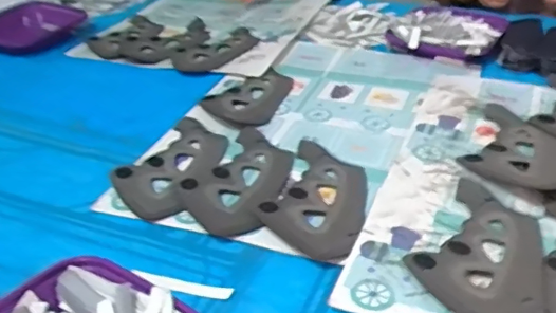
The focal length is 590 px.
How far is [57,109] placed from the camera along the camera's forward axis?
2.829 ft

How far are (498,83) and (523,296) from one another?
493 mm

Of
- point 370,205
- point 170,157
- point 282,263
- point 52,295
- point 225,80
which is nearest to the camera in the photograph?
point 52,295

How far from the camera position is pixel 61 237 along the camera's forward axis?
2.091ft

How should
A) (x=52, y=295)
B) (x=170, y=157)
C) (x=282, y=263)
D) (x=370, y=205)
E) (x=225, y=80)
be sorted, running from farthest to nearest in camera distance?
1. (x=225, y=80)
2. (x=170, y=157)
3. (x=370, y=205)
4. (x=282, y=263)
5. (x=52, y=295)

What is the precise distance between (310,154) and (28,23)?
0.650 m

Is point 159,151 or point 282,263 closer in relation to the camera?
point 282,263

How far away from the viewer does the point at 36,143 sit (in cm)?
79.8

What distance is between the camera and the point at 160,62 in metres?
0.985

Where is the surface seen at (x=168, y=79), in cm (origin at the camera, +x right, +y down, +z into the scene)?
(-17.7, -12.4, 95.3)

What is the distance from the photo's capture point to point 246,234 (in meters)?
0.626

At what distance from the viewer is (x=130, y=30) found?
1.131m

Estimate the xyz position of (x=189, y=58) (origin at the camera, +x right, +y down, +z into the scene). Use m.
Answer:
(-0.153, -0.169, 1.021)

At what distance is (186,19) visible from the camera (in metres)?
1.194

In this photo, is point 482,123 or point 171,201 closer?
point 171,201

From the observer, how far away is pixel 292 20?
3.877 feet

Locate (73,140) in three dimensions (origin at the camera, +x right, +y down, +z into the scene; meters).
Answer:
(-0.278, -0.022, 0.801)

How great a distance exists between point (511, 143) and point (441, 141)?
0.088m

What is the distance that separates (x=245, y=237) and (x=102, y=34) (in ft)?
2.197

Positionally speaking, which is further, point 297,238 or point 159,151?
point 159,151

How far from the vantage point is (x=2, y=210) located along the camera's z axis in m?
0.677

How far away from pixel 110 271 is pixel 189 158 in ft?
0.824

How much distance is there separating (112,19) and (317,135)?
0.574 meters
